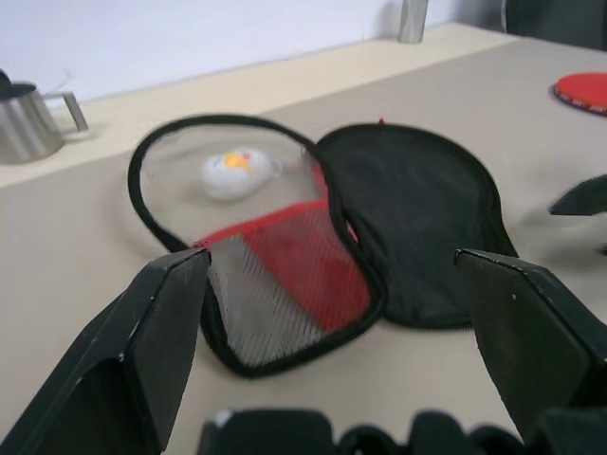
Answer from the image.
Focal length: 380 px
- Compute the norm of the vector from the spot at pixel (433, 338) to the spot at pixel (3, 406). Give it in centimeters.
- I'd say 24.2 centimeters.
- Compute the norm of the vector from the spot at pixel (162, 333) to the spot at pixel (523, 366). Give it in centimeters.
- I'd say 7.0 centimeters.
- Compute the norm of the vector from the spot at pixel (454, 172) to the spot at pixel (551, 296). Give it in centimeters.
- I'd say 32.2 centimeters.
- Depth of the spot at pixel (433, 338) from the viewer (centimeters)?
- 22.6 centimeters from the camera.
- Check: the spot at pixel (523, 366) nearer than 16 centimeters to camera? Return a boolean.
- True
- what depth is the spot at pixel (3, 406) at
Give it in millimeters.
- It's 196 millimeters away.
